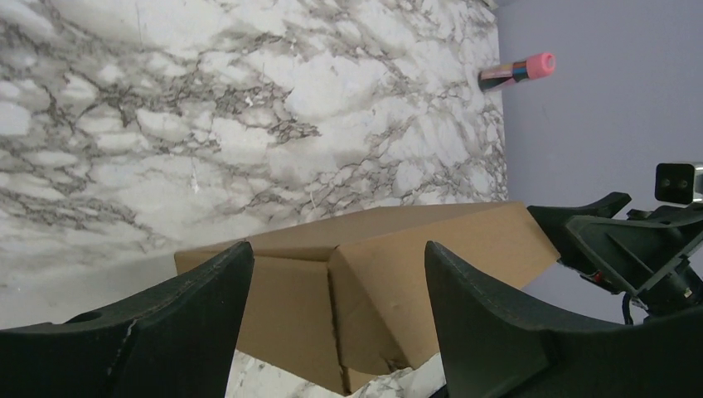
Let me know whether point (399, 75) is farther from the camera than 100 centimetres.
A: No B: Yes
A
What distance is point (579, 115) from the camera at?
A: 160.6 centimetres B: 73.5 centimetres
B
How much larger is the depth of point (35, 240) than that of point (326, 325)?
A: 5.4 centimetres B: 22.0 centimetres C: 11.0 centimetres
A
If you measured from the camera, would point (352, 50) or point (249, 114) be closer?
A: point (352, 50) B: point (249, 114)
B
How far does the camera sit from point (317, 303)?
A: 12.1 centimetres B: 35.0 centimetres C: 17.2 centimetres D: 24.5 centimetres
C
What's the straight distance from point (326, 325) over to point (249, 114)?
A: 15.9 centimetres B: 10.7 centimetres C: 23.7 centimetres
C
